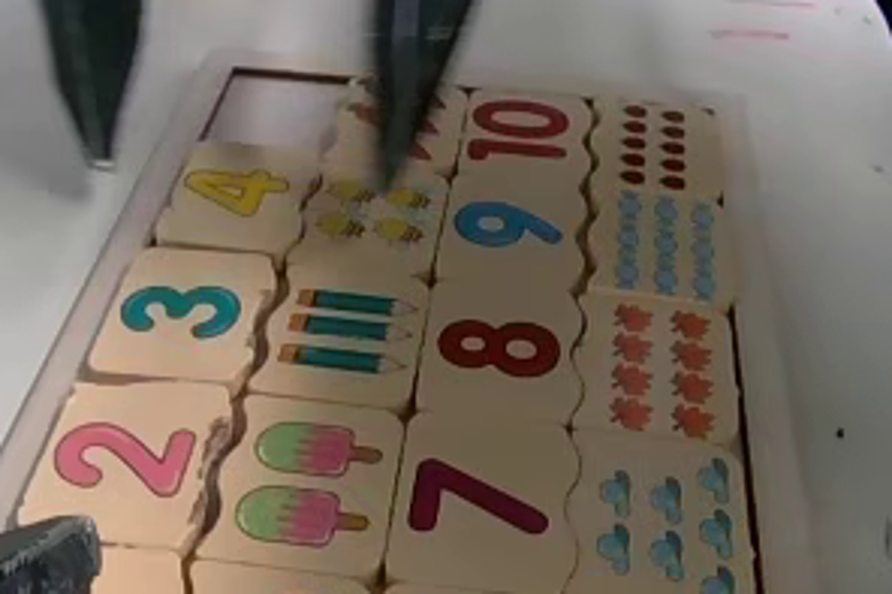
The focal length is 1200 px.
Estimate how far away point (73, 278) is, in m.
0.227
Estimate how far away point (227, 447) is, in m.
0.197
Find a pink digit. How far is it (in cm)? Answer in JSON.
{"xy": [161, 474], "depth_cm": 19.0}
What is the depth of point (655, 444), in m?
0.200
